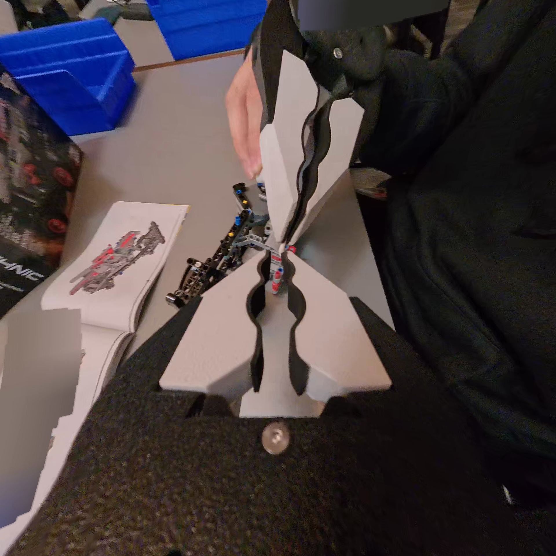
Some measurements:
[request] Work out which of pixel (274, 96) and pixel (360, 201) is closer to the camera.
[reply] Pixel (274, 96) is nearer.
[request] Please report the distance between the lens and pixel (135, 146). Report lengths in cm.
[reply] 43.3 cm or so.
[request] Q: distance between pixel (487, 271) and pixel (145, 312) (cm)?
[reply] Roughly 35.9 cm.
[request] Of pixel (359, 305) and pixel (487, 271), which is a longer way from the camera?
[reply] Pixel (487, 271) is further.
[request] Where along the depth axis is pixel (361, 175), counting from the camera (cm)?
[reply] 44.8 cm, roughly.
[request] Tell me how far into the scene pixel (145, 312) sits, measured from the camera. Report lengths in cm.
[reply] The camera is 27.9 cm from pixel (145, 312).
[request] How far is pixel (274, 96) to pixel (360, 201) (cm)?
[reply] They're about 30.2 cm apart.
